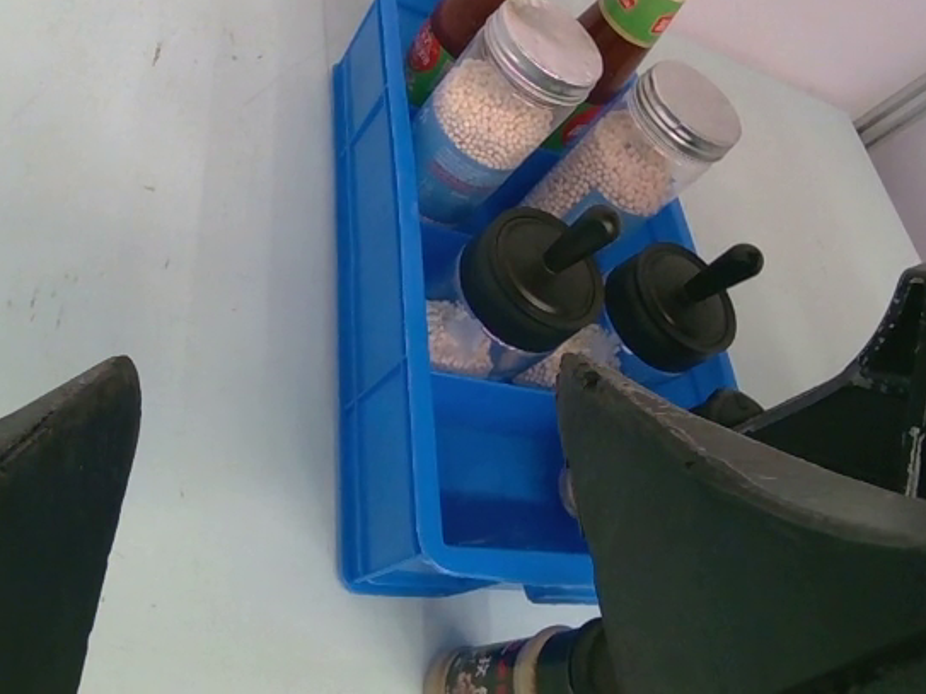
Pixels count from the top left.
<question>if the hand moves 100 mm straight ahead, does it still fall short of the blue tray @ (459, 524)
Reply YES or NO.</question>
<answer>NO.</answer>
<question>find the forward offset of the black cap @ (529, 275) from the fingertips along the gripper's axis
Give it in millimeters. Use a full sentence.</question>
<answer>Along the tool axis, the black cap @ (529, 275) sits beyond the tool tip by 121 mm.</answer>
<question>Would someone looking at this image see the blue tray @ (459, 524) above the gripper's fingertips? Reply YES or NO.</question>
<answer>NO.</answer>
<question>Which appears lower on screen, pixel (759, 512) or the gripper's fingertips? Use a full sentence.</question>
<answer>Pixel (759, 512) is lower in the camera image.</answer>
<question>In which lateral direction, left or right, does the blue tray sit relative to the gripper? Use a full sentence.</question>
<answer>The blue tray is positioned to the gripper's right.</answer>
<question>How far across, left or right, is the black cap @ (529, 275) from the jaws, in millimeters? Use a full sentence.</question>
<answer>Laterally, the black cap @ (529, 275) lies away from the gripper tips by 76 mm to the right.</answer>
